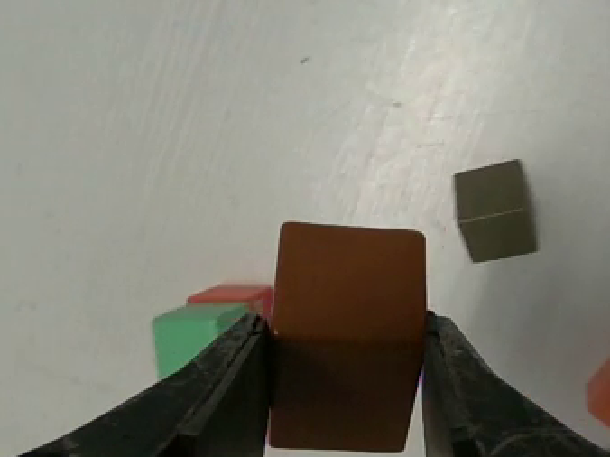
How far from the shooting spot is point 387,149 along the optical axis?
0.310 meters

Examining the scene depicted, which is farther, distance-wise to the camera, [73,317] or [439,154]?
[73,317]

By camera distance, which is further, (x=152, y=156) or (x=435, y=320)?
(x=152, y=156)

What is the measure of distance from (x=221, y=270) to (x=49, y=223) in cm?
9.6

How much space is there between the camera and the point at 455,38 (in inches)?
11.64

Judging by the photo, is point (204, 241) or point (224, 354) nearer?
point (224, 354)

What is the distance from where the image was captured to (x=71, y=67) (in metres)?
0.357

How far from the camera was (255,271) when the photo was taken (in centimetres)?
33.7

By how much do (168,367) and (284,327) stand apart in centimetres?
16.3

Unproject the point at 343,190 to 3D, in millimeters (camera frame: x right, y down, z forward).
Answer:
(18, -17, 319)

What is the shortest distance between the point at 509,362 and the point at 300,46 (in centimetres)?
16.7

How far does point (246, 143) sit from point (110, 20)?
0.089m

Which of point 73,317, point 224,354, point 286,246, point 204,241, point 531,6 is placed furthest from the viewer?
point 73,317

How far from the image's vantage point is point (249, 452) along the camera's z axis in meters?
0.120

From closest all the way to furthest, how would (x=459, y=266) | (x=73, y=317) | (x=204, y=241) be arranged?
(x=459, y=266) → (x=204, y=241) → (x=73, y=317)

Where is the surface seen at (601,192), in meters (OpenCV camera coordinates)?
(0.122, -0.015, 0.282)

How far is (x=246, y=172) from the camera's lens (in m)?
0.333

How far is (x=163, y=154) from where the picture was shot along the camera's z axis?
0.346 meters

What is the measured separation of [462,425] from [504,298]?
0.224m

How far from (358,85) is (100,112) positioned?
0.425 ft

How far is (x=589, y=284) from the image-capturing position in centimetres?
28.7

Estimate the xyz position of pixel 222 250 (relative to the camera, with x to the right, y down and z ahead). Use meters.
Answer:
(-0.038, 0.010, 0.341)

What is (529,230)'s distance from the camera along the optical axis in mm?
283
